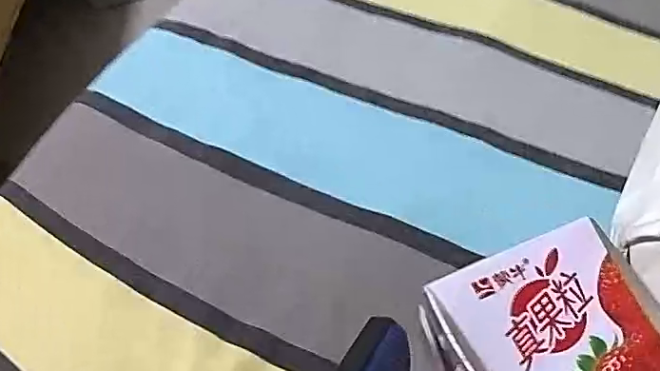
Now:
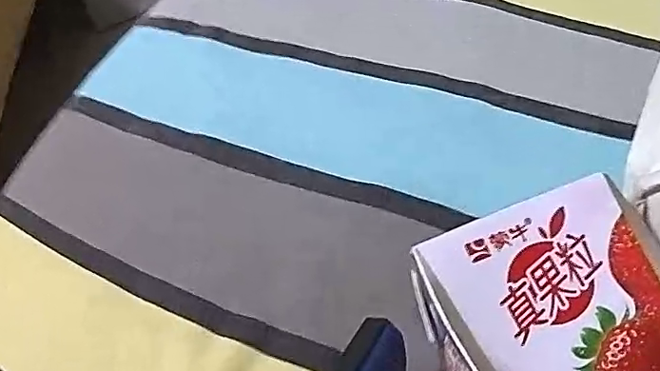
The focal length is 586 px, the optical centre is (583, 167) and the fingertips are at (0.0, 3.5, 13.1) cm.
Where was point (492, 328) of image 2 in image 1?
[500, 357]
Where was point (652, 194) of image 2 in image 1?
[636, 244]
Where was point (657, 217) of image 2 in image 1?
[639, 264]
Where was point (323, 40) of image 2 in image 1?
[338, 66]
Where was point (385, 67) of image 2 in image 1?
[395, 100]
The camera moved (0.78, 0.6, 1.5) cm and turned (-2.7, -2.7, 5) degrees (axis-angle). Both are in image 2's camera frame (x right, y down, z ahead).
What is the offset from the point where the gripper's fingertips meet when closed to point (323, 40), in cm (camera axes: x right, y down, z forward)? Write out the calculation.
Match in image 1: (338, 66)
Lens distortion: too large to triangulate
Depth by eye ≈ 19.6 cm
Right of the camera ≈ -9.5 cm
Down from the camera ≈ -4.7 cm
Offset = (right, down, depth) - fingertips = (-9.5, -4.7, 19.6) - (0.0, 3.5, 13.1) = (-9.5, -8.2, 6.5) cm
Would the fingertips close on that exact spot? no
